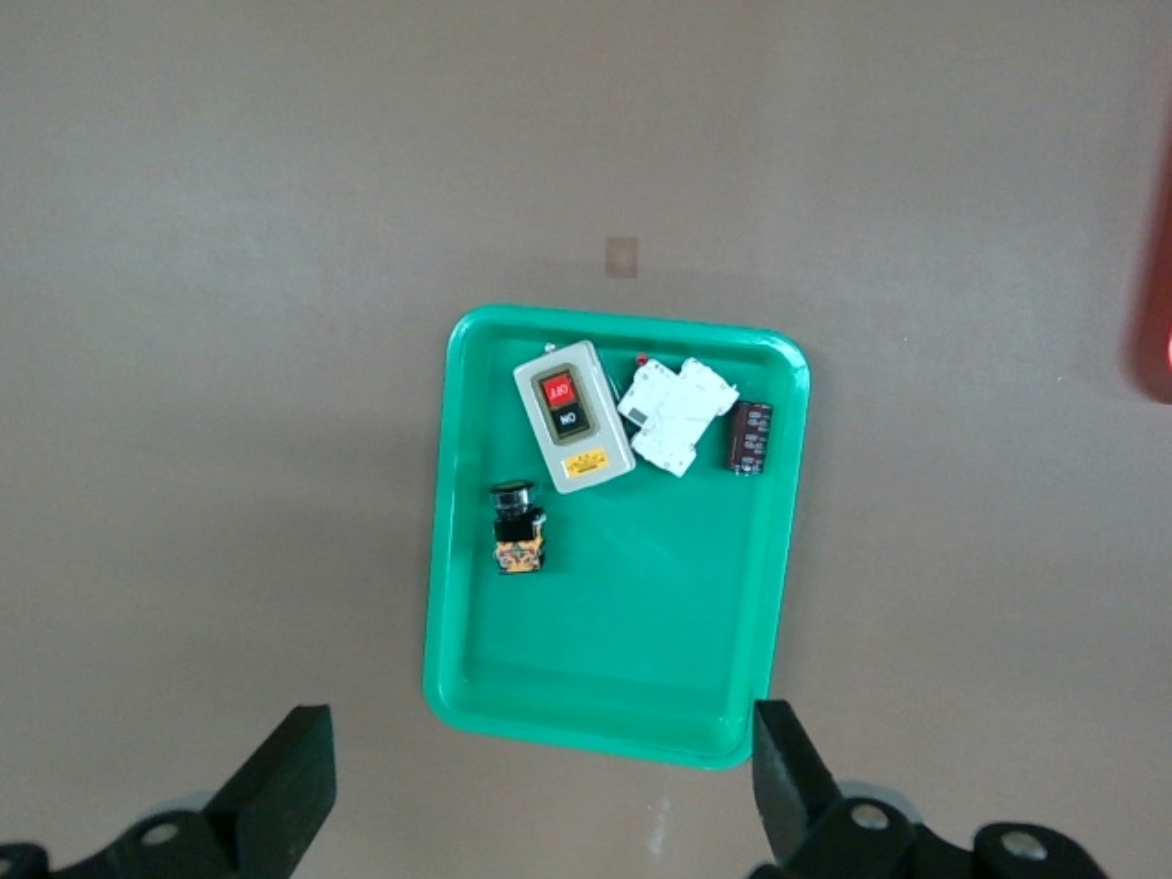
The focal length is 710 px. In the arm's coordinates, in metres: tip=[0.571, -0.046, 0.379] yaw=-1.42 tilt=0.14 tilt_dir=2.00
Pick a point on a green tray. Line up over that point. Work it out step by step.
Green tray: pixel (605, 640)
Spot straight below the gripper: (645, 465)
Offset right in the picture ~ -0.032 m
Offset up in the picture ~ -0.140 m
Picture right, in the arm's axes = (cos(yaw), sin(yaw)) = (cos(-1.42), sin(-1.42)) = (0.150, -0.989)
Picture up, in the arm's axes = (-sin(yaw), cos(yaw)) = (0.989, 0.150)
Move = offset right * picture right + offset up * picture up = -0.032 * (0.150, -0.989) + (-0.140) * (0.989, 0.150) = (-0.143, 0.011) m
New position = tip + move = (0.571, -0.046) + (-0.143, 0.011) = (0.428, -0.035) m
Length of the move = sqrt((-0.143)**2 + 0.011**2) = 0.143 m
Lined up already (within 0.02 m)? 0.143 >= 0.02, so no
